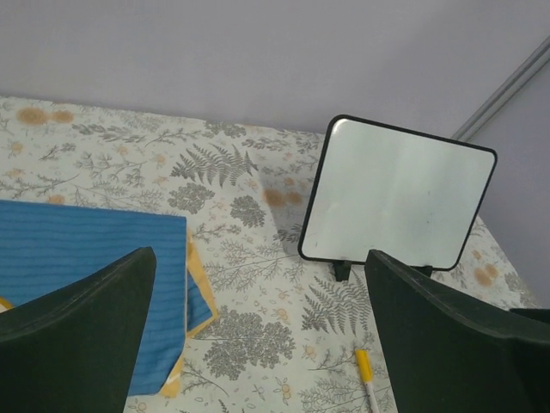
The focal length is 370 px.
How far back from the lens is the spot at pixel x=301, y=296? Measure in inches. 20.6 inches
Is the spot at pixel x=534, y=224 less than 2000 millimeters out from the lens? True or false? true
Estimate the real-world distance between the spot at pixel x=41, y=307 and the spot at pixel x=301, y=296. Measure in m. 0.461 meters
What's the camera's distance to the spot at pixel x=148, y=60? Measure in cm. 56.7 centimeters
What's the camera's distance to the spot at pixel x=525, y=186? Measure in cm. 80.6 centimeters
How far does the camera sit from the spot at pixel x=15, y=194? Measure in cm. 45.7 centimeters
